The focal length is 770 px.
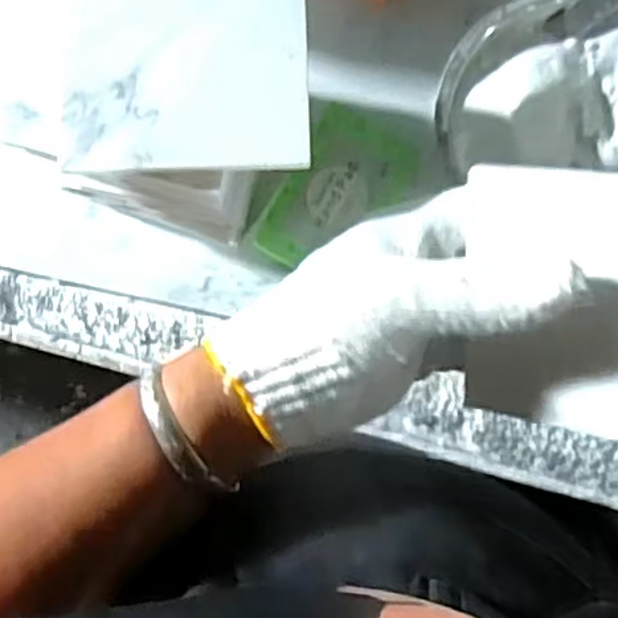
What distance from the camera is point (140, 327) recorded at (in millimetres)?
463

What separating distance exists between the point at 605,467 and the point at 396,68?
25.4cm

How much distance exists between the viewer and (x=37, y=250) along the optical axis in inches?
17.94

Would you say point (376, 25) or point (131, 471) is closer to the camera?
point (131, 471)

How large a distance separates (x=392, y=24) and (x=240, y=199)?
0.157 m

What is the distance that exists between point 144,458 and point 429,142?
0.748 ft

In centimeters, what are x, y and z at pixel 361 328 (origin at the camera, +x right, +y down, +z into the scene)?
(1.8, 0.6, 29.1)

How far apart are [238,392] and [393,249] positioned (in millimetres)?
82

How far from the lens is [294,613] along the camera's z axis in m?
0.231

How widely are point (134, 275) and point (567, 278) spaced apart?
26.1cm

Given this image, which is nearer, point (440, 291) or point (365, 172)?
point (440, 291)

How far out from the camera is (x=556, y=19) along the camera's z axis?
425 mm

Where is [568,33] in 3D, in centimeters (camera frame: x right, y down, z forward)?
(14.1, -15.3, 43.0)

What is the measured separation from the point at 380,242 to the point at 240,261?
0.515 ft

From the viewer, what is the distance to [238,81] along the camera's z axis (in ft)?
0.969

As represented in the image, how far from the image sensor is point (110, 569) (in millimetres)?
313

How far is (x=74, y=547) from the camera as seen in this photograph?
0.297m

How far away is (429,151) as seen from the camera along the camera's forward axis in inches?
16.54

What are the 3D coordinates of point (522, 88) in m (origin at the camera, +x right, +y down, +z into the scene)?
(0.111, -0.119, 0.415)

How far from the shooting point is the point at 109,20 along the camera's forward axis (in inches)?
11.39
